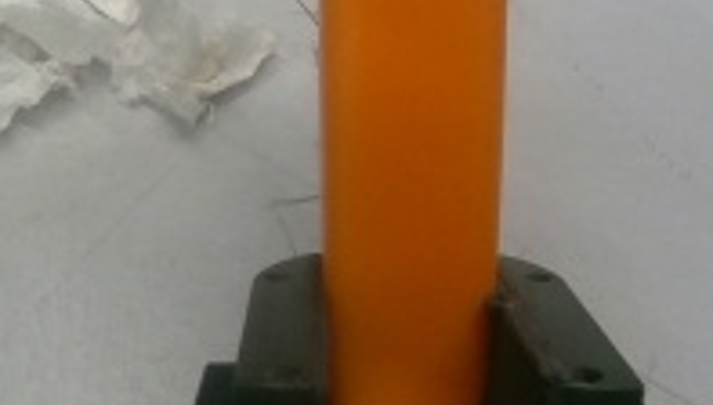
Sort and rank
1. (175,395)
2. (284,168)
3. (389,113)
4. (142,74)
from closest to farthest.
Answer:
(389,113), (175,395), (284,168), (142,74)

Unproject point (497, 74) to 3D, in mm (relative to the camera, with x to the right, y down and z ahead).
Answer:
(16, -15, 93)

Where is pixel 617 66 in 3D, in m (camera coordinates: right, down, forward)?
(0.072, -0.037, 0.226)

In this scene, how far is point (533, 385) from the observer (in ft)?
0.258

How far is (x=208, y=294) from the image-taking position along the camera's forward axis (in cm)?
19.3

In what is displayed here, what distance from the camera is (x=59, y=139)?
0.734ft

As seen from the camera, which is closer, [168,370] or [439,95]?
[439,95]

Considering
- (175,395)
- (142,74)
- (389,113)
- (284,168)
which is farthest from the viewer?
(142,74)

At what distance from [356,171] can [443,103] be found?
0.012 meters

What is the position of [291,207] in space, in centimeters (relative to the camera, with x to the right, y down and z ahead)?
(-1.7, 0.2, 20.6)

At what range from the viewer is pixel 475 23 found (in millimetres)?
90

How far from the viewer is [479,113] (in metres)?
0.091

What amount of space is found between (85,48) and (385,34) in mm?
179

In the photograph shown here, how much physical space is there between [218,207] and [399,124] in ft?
0.406

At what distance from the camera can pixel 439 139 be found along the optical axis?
3.58 inches

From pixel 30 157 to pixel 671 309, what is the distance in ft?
0.568

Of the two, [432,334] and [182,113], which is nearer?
[432,334]

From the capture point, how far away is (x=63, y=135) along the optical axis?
0.224m

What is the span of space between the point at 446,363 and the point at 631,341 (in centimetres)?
10.2

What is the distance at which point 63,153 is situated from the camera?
22.1 centimetres

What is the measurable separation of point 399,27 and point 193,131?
0.141 m

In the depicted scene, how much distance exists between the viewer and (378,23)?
89 millimetres
